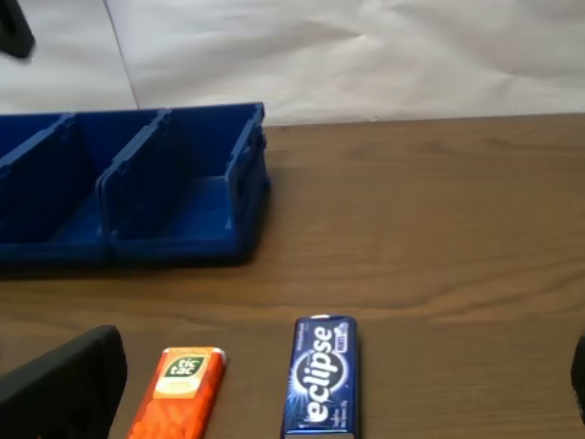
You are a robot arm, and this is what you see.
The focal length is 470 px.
- the blue tray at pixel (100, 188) vs the dark blue candy pack at pixel (321, 402) gripper proximity: the dark blue candy pack
